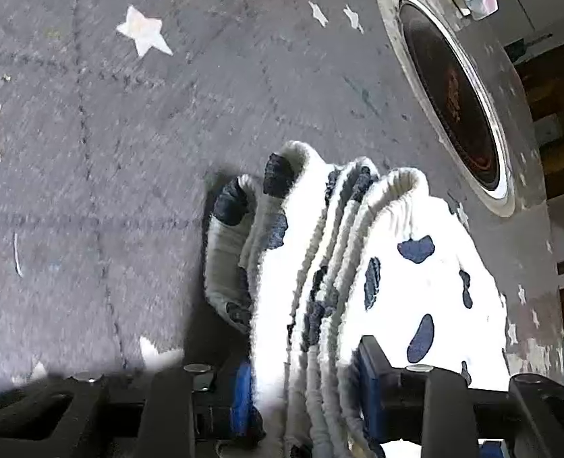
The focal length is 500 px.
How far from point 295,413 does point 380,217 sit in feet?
0.23

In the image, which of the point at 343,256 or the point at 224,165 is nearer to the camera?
the point at 343,256

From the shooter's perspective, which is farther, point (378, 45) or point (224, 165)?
point (378, 45)

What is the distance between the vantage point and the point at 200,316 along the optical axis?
166mm

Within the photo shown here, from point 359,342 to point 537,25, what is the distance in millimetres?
4827

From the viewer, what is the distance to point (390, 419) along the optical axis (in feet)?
0.34

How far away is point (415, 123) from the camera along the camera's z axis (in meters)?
0.38

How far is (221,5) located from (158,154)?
0.10 metres

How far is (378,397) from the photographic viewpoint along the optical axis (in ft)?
0.35

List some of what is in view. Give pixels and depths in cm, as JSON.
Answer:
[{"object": "star-print bench", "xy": [2, 35], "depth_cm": 13.7}, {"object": "table", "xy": [36, 35], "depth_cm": 14.8}, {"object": "white spotted garment", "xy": [373, 278], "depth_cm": 15.2}]

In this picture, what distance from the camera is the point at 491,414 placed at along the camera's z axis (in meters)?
0.09

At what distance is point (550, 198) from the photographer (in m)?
3.06

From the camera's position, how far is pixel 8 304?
11.8 cm

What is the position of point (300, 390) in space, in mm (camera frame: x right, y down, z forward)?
(5, 43, 130)

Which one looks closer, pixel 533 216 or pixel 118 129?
pixel 118 129

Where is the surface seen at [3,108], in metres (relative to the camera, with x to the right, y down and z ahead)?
(-0.085, -0.036, 0.133)

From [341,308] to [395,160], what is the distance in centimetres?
21.0

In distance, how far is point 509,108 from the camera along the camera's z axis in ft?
2.55
